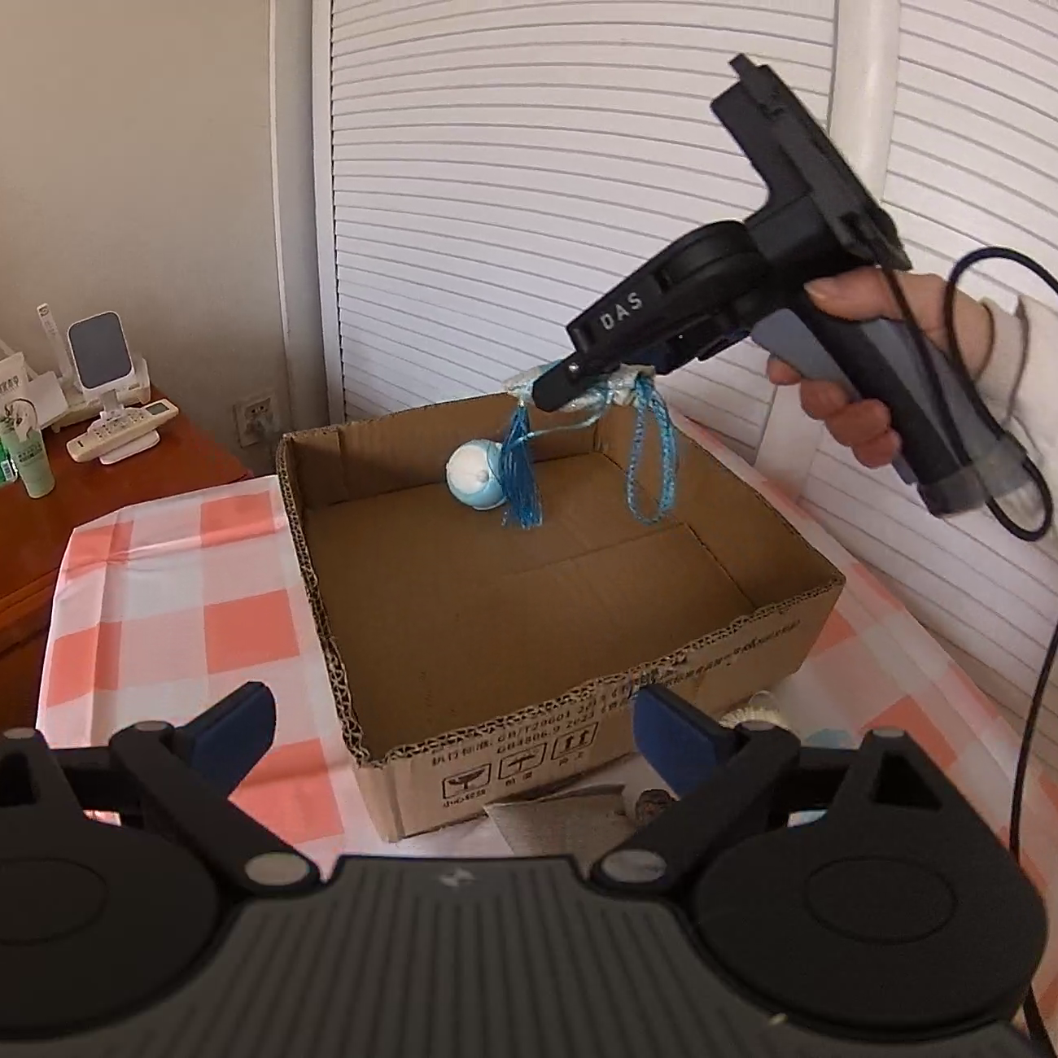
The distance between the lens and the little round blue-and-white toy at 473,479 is thirty-eight centimetres.
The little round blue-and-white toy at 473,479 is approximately three centimetres in width.
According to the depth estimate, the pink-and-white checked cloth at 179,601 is thirty-five centimetres from the camera.
